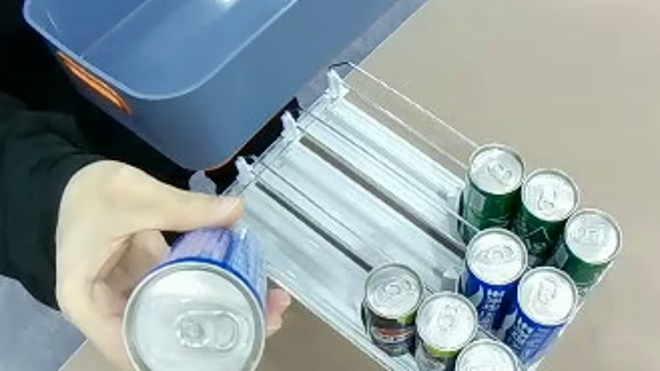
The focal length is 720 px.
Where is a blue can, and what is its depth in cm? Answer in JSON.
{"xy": [546, 289], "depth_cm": 58.9}
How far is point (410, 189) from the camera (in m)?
0.78
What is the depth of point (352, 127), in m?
0.81
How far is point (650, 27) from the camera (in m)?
0.88
